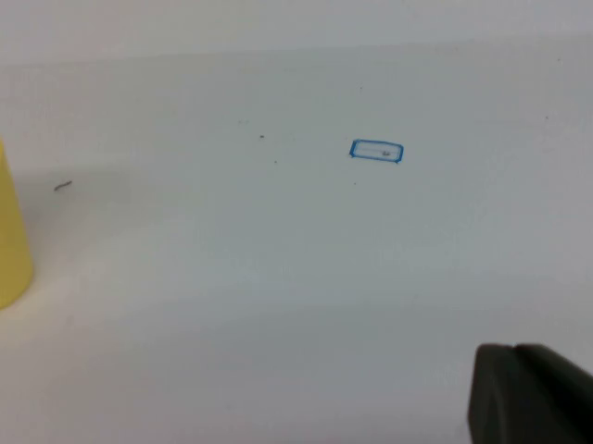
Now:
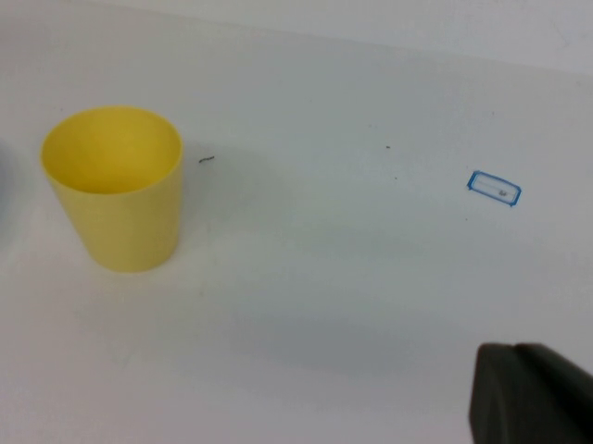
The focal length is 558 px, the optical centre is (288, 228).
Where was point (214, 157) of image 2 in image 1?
[71, 182]
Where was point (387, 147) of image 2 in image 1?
[261, 137]
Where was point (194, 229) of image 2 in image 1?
[52, 257]
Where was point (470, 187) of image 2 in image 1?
[352, 154]
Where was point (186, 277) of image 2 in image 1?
[47, 309]
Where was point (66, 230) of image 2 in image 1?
out of view
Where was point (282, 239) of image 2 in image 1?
[158, 244]
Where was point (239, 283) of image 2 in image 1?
[112, 300]
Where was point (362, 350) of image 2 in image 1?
[266, 334]
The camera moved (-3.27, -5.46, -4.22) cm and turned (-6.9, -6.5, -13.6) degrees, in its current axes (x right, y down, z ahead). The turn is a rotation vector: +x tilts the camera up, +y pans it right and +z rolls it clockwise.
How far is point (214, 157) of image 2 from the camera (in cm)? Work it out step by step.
Same point in image 1: (71, 182)
Lens distortion: small
With the camera's turn undone = (71, 182) rotated by (6.9, 6.5, 13.6) degrees = (161, 75)
Parallax in y = 75 - 157 = -82 px
Pixels from centre = 75 - 228 = -153 px
Depth = (focal length * move down - pixels from centre * move ahead) / parallax = (558 * (-5.46) - (-153) * (-4.22)) / (-82) = (-3046.68 - 645.66) / (-82) = -3692.34 / (-82) = 45.0 cm
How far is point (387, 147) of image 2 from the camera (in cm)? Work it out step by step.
Same point in image 1: (261, 137)
Lens distortion: small
With the camera's turn undone = (261, 137) rotated by (6.9, 6.5, 13.6) degrees = (355, 70)
Parallax in y = 70 - 147 = -77 px
Pixels from centre = 70 - 228 = -158 px
Depth = (focal length * move down - pixels from centre * move ahead) / parallax = (558 * (-5.46) - (-158) * (-4.22)) / (-77) = (-3046.68 - 666.76) / (-77) = -3713.44 / (-77) = 48.2 cm
